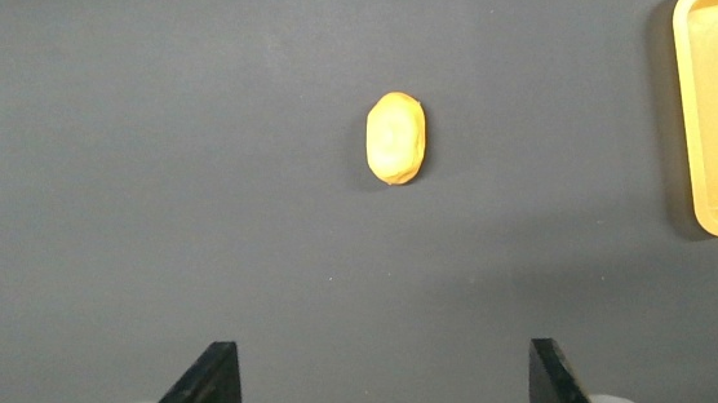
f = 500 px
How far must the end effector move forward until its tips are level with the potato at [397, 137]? To be level with the potato at [397, 137], the gripper must still advance 13.4 in.
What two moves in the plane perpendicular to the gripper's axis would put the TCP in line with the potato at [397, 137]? In gripper coordinates, pointing the fingers straight at the potato at [397, 137] calls for a shift of 0.4 in to the left and 3.1 in up.
